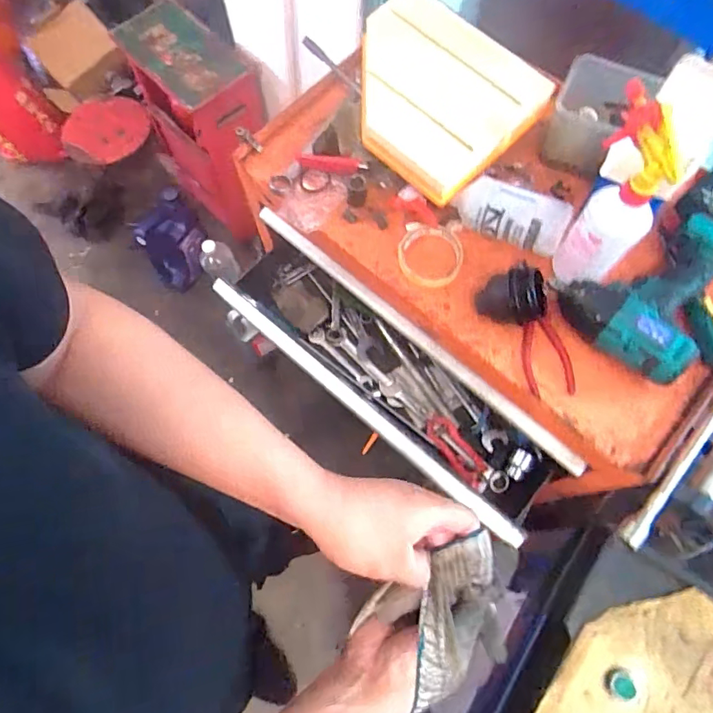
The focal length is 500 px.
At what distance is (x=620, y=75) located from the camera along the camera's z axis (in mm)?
628

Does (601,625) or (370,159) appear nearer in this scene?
(601,625)

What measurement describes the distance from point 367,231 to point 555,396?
1.100 ft

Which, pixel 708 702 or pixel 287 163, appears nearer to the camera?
pixel 708 702

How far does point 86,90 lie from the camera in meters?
2.048

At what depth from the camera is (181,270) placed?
1758mm

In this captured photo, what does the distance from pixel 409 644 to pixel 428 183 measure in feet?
1.700

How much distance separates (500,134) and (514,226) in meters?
0.121

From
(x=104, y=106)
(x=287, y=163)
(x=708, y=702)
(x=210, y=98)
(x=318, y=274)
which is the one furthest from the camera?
(x=104, y=106)

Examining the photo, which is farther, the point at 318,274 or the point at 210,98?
the point at 210,98

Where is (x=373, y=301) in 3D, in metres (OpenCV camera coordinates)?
(0.026, -0.085, 0.770)

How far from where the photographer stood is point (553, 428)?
64.2cm

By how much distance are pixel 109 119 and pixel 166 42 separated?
44.1 cm

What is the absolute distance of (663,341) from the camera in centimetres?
55.5

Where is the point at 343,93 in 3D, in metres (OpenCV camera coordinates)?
(-0.019, -0.402, 0.766)

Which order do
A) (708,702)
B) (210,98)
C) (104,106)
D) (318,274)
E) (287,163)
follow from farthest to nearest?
(104,106)
(210,98)
(318,274)
(287,163)
(708,702)

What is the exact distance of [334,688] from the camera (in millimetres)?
406

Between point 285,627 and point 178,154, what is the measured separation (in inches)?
59.55

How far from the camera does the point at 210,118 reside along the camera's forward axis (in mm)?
1408

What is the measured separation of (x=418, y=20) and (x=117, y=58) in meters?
1.815

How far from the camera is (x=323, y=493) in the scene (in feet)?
1.332

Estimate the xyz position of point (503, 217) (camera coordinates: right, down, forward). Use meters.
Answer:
(0.184, -0.174, 0.627)

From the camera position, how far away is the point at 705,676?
1.810ft
